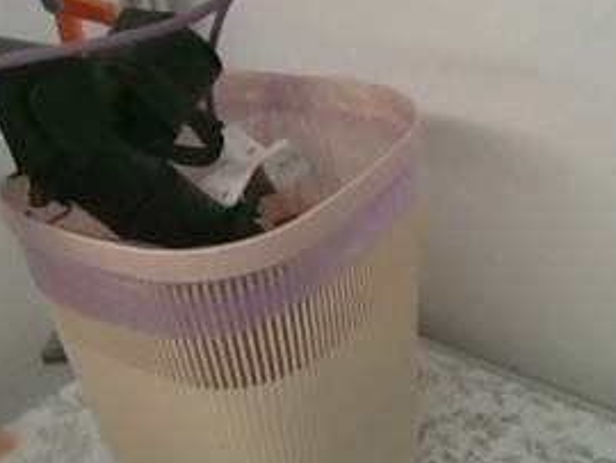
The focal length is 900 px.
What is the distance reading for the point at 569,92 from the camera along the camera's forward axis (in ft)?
2.33

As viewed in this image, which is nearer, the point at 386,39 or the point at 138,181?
the point at 138,181

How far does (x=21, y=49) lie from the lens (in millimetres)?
475

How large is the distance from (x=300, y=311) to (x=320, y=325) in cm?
2.2

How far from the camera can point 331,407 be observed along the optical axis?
1.917ft

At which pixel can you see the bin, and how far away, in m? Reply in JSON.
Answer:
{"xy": [238, 391], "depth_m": 0.555}

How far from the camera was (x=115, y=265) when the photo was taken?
1.668 ft

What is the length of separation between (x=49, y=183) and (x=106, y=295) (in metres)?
0.08

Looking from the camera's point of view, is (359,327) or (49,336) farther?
(49,336)

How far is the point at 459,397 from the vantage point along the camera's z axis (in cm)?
79.9

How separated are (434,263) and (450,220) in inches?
2.29

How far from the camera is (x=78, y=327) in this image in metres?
0.58

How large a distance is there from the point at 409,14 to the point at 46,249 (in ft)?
1.32

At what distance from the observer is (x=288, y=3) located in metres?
0.87

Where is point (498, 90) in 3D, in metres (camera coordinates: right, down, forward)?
(0.159, -0.118, 0.755)

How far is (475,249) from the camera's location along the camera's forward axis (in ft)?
2.78

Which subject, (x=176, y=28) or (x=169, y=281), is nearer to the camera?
(x=169, y=281)

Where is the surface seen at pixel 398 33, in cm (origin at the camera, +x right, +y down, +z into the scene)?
(8.0, -17.6, 80.0)
